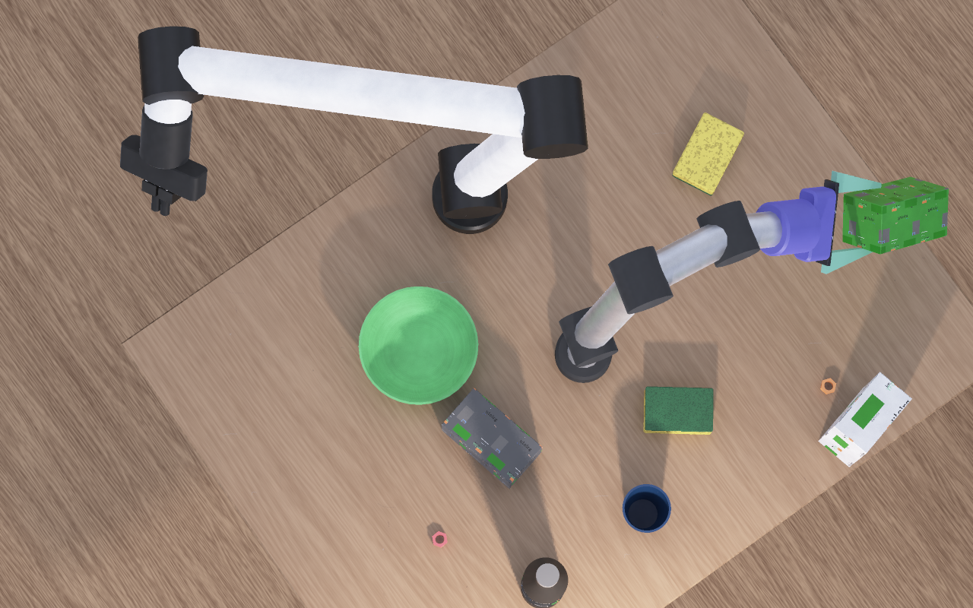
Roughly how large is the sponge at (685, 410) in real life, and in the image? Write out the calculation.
Real size ≈ 9.4 cm
Opposite edges: (644, 409), (712, 411)
Size in pixels = √((712 - 644)² + (411 - 409)²) = 68 px
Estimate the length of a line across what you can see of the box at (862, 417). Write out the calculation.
Real size ≈ 5.8 cm
Opposite edges: (848, 406), (882, 434)
Size in pixels = √((882 - 848)² + (434 - 406)²) = 44 px
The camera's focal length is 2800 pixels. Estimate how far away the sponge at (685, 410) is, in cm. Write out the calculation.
Distance = focal length × real size / size in pixels = 2800 × 9.4 / 68 = 387.1 cm
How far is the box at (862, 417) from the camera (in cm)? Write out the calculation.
Distance = focal length × real size / size in pixels = 2800 × 5.8 / 44 = 369.1 cm
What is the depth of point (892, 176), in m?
4.846
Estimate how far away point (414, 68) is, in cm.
487.0
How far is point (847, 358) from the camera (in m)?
3.888
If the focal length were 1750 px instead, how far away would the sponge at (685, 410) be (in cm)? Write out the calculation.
Distance = focal length × real size / size in pixels = 1750 × 9.4 / 68 = 241.9 cm
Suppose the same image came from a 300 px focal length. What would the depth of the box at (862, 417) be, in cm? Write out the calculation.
Distance = focal length × real size / size in pixels = 300 × 5.8 / 44 = 39.5 cm
